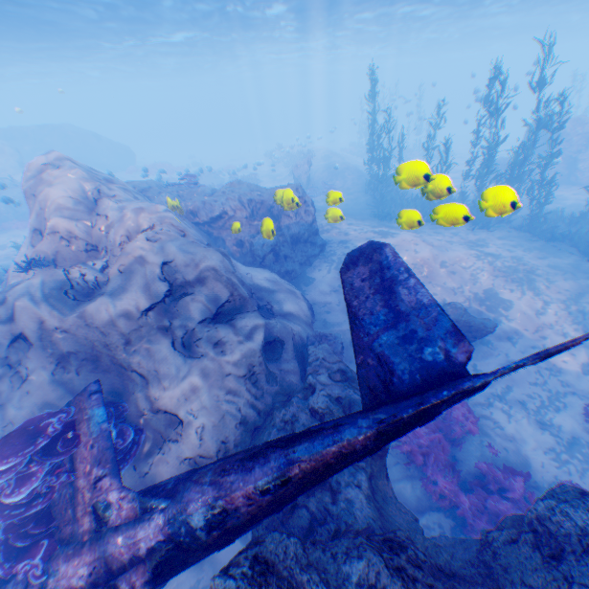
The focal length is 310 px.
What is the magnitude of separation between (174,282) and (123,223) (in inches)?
106

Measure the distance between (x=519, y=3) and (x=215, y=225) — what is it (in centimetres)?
3465

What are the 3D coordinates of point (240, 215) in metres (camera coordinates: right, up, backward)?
(-2.20, 3.22, -12.49)

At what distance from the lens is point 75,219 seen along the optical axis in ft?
29.3

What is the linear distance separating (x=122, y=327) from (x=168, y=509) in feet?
12.0

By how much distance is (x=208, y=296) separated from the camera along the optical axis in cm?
705

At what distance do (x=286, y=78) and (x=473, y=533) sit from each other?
94377mm

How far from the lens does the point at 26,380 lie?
6.49m

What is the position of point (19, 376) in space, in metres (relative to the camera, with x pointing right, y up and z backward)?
(-5.87, -1.75, -6.58)

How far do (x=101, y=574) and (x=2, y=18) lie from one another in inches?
1237

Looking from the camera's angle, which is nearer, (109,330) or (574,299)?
(109,330)

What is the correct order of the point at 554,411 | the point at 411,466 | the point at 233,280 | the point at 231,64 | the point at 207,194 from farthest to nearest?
the point at 231,64, the point at 207,194, the point at 554,411, the point at 411,466, the point at 233,280

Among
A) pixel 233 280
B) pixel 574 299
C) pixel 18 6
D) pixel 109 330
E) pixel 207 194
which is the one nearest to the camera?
pixel 109 330

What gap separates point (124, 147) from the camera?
128 ft

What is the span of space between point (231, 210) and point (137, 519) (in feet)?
33.9

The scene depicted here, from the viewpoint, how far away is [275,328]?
8.08 metres

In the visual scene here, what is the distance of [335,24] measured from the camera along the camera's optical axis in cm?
2820

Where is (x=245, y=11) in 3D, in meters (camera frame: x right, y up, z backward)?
(-3.63, 20.98, -22.42)

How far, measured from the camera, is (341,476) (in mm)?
5056

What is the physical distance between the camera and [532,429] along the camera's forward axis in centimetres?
891

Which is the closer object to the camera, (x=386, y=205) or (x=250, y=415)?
(x=250, y=415)

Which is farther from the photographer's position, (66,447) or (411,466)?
(411,466)

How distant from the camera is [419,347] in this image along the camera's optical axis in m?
4.22
